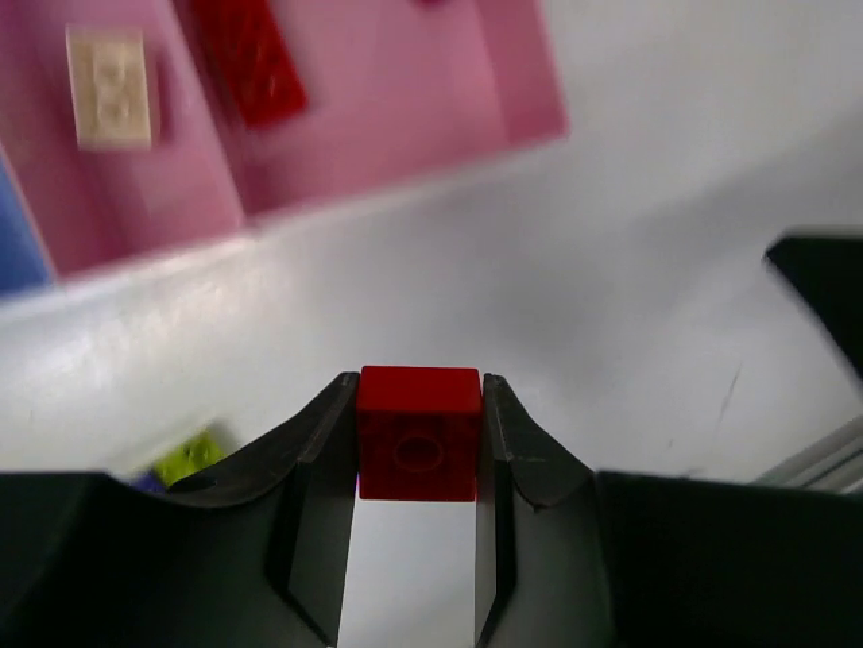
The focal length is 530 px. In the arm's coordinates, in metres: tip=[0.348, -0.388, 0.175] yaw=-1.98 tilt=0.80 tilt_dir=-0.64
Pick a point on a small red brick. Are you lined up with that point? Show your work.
Small red brick: pixel (420, 448)
Where the gripper would land, going straight down: (409, 388)
Offset right in the picture ~ -0.001 m
Offset up in the picture ~ -0.010 m
Picture right, in the arm's axes = (cos(yaw), sin(yaw)) = (cos(-1.98), sin(-1.98)) = (-0.398, -0.917)
Picture up, in the arm's axes = (-sin(yaw), cos(yaw)) = (0.917, -0.398)
Move = offset right * picture right + offset up * picture up = -0.001 * (-0.398, -0.917) + (-0.010) * (0.917, -0.398) = (-0.009, 0.005) m
Goal = tip + move = (0.348, -0.388) + (-0.009, 0.005) = (0.339, -0.383) m
Length of the move = sqrt((-0.009)**2 + 0.005**2) = 0.010 m
Lined up (within 0.02 m)? 0.010 < 0.02, so yes
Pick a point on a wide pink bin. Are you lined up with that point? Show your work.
Wide pink bin: pixel (405, 123)
Where the gripper would land, going straight down: (409, 388)
Offset right in the picture ~ 0.024 m
Offset up in the picture ~ 0.112 m
Picture right, in the arm's axes = (cos(yaw), sin(yaw)) = (cos(-1.98), sin(-1.98)) = (-0.398, -0.917)
Picture up, in the arm's axes = (-sin(yaw), cos(yaw)) = (0.917, -0.398)
Move = offset right * picture right + offset up * picture up = 0.024 * (-0.398, -0.917) + 0.112 * (0.917, -0.398) = (0.093, -0.067) m
Goal = tip + move = (0.348, -0.388) + (0.093, -0.067) = (0.441, -0.455) m
Length of the move = sqrt(0.093**2 + (-0.067)**2) = 0.115 m
Lined up (within 0.02 m)? 0.115 >= 0.02, so no
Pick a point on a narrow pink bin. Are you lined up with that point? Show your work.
Narrow pink bin: pixel (135, 189)
Where the gripper would land, going straight down: (409, 388)
Offset right in the picture ~ -0.113 m
Offset up in the picture ~ 0.073 m
Picture right, in the arm's axes = (cos(yaw), sin(yaw)) = (cos(-1.98), sin(-1.98)) = (-0.398, -0.917)
Picture up, in the arm's axes = (-sin(yaw), cos(yaw)) = (0.917, -0.398)
Move = offset right * picture right + offset up * picture up = -0.113 * (-0.398, -0.917) + 0.073 * (0.917, -0.398) = (0.112, 0.075) m
Goal = tip + move = (0.348, -0.388) + (0.112, 0.075) = (0.460, -0.313) m
Length of the move = sqrt(0.112**2 + 0.075**2) = 0.135 m
Lined up (within 0.02 m)? 0.135 >= 0.02, so no
